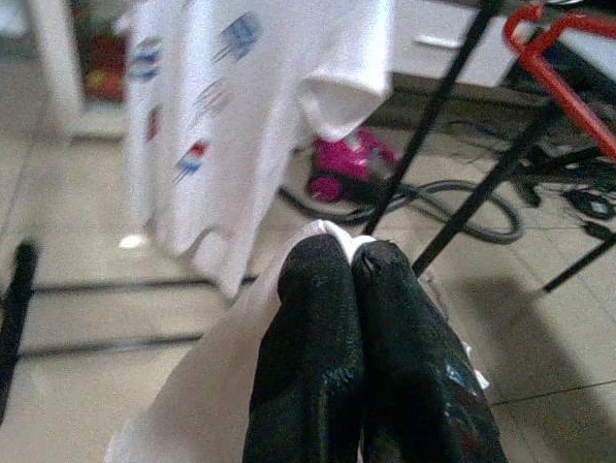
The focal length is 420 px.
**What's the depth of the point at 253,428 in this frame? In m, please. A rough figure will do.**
The point at 253,428 sits about 0.06 metres away.

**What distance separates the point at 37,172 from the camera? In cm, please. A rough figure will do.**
Somewhere near 98 centimetres.

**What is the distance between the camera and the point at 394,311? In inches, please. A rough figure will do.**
Looks like 3 inches.

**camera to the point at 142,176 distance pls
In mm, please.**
649 millimetres from the camera.

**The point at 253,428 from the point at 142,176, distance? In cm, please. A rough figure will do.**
It's about 65 centimetres.

